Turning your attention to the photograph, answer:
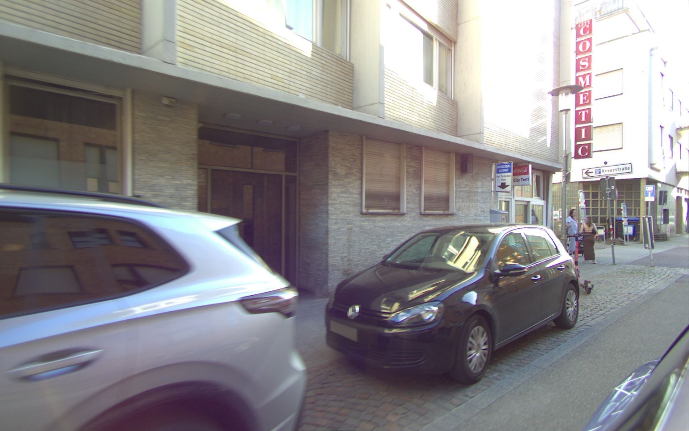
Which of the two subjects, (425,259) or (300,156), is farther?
(300,156)

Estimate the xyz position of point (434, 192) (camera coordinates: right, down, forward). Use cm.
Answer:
(232, -45, 875)

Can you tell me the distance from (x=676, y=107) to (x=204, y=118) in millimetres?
32071

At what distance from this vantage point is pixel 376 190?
763 cm

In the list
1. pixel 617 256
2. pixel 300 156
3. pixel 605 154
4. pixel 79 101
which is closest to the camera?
pixel 79 101

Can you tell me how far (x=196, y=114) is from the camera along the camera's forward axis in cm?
515

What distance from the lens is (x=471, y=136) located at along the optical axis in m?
8.88

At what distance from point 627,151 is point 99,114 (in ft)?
84.1

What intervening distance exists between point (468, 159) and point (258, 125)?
548 cm

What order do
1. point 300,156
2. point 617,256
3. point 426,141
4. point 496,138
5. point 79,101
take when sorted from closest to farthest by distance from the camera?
point 79,101, point 300,156, point 426,141, point 496,138, point 617,256

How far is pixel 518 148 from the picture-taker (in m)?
10.7

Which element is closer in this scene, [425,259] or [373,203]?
[425,259]

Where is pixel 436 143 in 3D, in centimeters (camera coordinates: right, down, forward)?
(225, -151, 830)

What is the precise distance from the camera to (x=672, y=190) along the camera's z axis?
70.5 ft

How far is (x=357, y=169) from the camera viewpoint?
717cm

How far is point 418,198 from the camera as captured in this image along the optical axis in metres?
8.26

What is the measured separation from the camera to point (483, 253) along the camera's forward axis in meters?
3.95

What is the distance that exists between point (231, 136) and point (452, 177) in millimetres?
5597

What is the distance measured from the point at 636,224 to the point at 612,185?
268 cm

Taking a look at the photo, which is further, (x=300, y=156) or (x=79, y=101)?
(x=300, y=156)

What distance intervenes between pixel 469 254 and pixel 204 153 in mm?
8855

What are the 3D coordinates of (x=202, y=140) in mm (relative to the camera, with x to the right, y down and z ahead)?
(-3519, -1739, 9105)

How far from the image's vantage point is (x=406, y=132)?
723cm
